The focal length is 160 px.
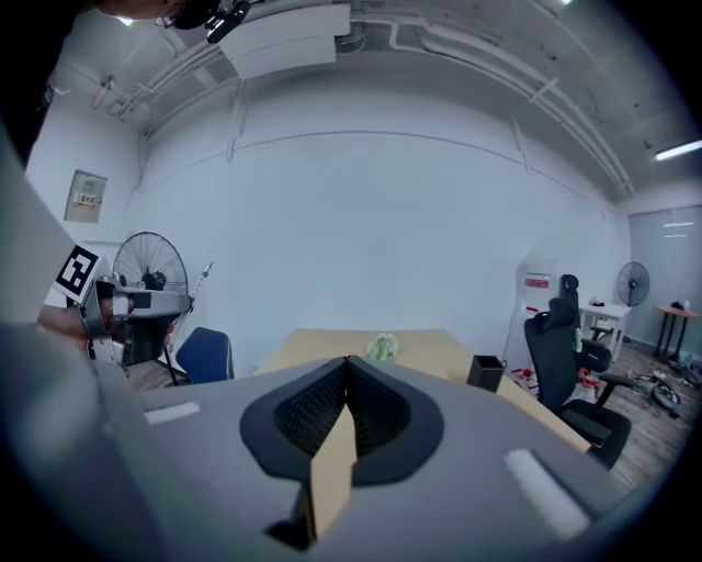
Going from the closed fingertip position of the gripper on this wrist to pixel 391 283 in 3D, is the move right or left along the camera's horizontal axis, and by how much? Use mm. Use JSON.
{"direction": "right", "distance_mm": 289}

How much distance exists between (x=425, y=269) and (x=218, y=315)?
5.174ft

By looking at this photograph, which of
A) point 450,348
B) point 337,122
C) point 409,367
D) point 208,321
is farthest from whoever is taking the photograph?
point 208,321

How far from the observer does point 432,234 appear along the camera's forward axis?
1011 mm

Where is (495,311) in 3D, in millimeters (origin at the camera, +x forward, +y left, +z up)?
(1018, -1141, -269)

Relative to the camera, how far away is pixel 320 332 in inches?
41.15

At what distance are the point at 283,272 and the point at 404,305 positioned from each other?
0.83m

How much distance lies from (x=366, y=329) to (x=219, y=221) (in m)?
1.36

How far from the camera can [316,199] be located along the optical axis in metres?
1.03

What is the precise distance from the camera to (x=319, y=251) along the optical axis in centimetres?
105.2

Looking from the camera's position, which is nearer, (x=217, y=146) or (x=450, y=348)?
(x=450, y=348)

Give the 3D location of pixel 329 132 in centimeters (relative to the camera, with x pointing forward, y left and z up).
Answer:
(99.6, 12.7, 106.1)

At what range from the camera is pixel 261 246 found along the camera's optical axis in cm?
106.8

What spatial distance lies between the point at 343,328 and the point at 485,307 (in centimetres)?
106.1

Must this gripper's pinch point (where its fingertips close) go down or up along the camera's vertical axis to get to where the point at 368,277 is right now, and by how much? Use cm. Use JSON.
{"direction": "up", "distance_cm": 4.8}

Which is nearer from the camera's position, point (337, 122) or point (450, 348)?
point (450, 348)

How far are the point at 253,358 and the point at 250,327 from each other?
0.26 meters

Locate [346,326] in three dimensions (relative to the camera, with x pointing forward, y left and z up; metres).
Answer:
(1.073, 0.006, -0.332)

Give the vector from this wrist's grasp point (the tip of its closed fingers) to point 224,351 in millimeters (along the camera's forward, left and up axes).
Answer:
(579, 611, -328)

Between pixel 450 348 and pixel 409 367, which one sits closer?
pixel 409 367

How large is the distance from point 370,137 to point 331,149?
0.29m

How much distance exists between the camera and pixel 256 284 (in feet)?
3.56

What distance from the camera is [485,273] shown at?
3.303 feet

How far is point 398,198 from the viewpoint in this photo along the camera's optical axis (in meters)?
1.01

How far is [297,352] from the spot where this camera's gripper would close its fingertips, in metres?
0.78

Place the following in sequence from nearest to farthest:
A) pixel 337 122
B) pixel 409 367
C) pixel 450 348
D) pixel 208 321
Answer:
pixel 409 367 < pixel 450 348 < pixel 337 122 < pixel 208 321

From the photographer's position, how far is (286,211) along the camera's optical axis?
41.20 inches
